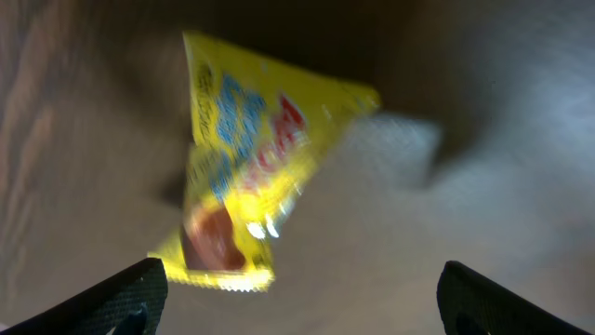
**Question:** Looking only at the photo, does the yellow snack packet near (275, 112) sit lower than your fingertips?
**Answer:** no

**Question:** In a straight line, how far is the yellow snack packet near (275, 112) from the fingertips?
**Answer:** about 5.1 centimeters

